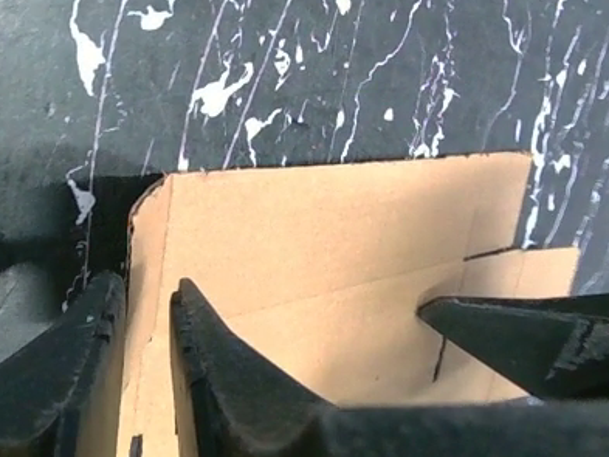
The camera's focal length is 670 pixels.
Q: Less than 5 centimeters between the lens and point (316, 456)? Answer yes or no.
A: Yes.
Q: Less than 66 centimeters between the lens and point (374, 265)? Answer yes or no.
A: Yes.
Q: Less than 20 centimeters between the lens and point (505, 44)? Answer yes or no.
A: No.
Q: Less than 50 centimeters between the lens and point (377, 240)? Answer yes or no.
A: Yes.
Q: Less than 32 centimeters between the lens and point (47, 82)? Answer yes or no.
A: Yes.
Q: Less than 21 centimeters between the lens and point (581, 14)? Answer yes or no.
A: No.
